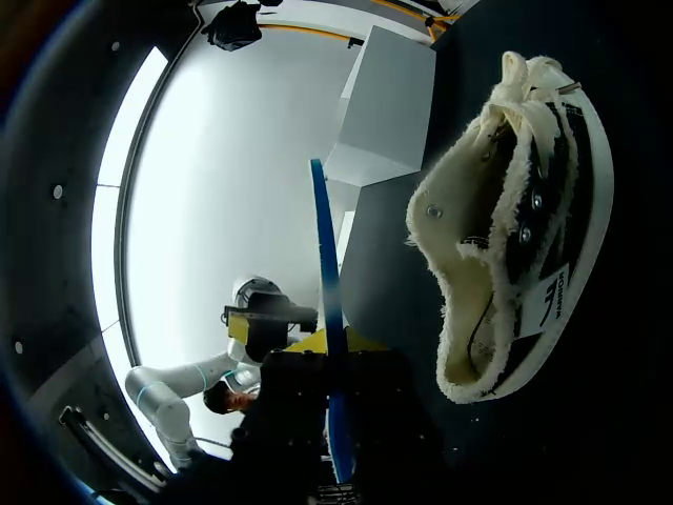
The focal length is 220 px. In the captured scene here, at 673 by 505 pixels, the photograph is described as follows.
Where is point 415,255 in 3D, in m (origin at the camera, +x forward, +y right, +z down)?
(0.301, 0.109, 0.006)

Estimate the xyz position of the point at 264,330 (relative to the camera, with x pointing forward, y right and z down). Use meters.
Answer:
(0.298, -0.109, 0.118)

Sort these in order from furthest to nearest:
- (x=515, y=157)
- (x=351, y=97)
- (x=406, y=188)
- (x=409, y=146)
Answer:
(x=406, y=188), (x=409, y=146), (x=351, y=97), (x=515, y=157)

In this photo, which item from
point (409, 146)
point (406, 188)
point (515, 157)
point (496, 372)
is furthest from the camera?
point (406, 188)

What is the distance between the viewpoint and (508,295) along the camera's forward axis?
0.064 meters

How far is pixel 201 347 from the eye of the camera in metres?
1.442

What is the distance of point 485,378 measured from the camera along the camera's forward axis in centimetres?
9.3

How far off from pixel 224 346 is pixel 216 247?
79.4 cm

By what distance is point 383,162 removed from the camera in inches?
13.44

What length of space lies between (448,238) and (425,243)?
16mm

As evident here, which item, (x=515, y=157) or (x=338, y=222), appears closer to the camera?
(x=515, y=157)

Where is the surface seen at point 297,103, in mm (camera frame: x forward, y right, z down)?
(1334, -303, -1069)

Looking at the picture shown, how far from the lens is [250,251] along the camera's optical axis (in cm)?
146.2

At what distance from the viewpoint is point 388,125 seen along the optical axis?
0.301m

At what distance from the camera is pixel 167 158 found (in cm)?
123.9

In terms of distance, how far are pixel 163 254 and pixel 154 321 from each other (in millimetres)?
616

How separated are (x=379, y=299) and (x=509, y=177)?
35.4cm

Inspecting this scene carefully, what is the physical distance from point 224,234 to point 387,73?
4.749 feet

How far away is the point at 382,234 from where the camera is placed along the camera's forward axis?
44.4cm

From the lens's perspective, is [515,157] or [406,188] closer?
[515,157]

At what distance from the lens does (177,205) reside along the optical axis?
1311mm

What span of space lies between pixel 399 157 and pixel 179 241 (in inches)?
65.04

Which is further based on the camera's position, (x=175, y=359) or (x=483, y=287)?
(x=175, y=359)
